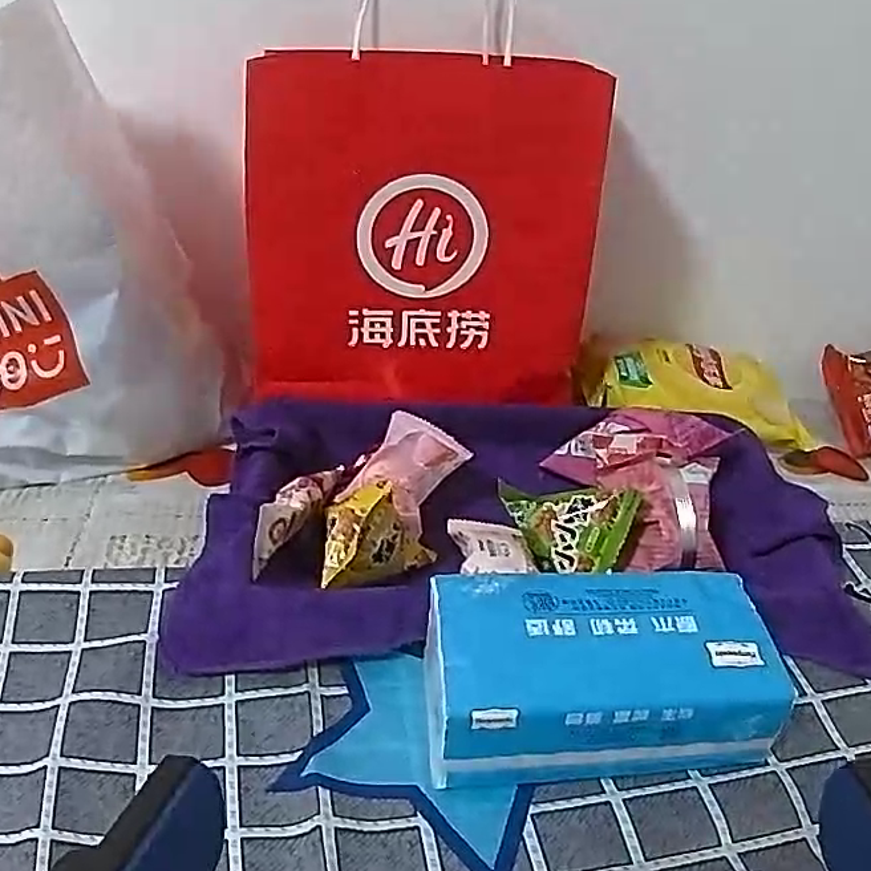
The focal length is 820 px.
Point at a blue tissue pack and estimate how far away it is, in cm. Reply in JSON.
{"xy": [547, 673], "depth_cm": 33.5}
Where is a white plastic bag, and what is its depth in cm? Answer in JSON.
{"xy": [8, 271], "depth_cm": 39.7}
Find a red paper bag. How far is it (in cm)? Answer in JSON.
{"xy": [421, 194], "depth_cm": 47.8}
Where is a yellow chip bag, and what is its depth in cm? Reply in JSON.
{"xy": [651, 373], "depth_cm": 61.7}
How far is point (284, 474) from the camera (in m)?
0.49
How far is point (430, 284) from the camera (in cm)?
51.8
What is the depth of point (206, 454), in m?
0.55
